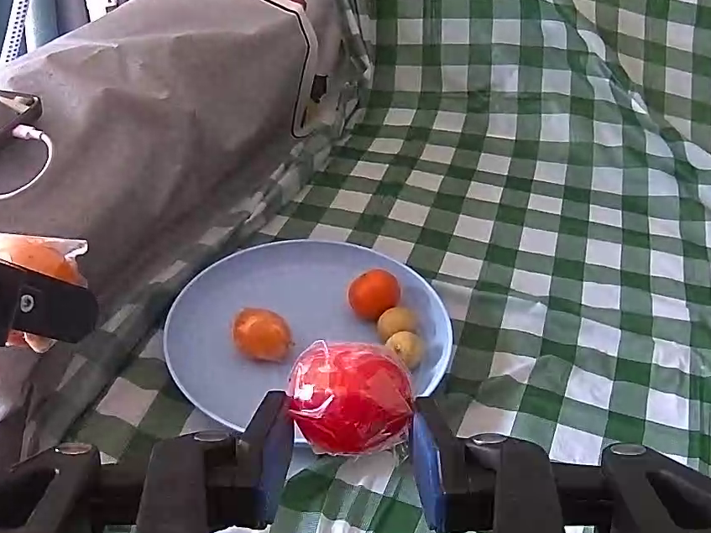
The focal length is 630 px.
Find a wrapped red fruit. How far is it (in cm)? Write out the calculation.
Pixel: (351, 394)
Edge pixels: (288, 395), (412, 402)
Apparent size = √((412 - 288)² + (402 - 395)²) = 124 px
Real size ≈ 2.6 cm
Distance from the camera = focal length × real size / apparent size = 630 × 2.6 / 124 = 13.2 cm
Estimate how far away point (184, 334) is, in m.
0.424
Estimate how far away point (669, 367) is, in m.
0.423
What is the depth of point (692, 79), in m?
0.608
